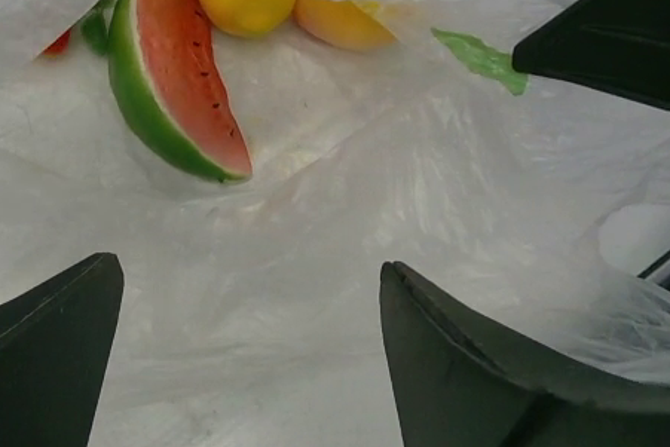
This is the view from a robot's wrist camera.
Once the picture is rotated 180 degrees, which would have the smaller top-origin y pixel value, the yellow fruit seen at column 242, row 5 or the watermelon wedge?

the watermelon wedge

Would a small pan to the left move the watermelon wedge closer to the edge of the picture?

no

If the watermelon wedge were pushed sideways toward the image's nearest edge, would it go right or left?

left

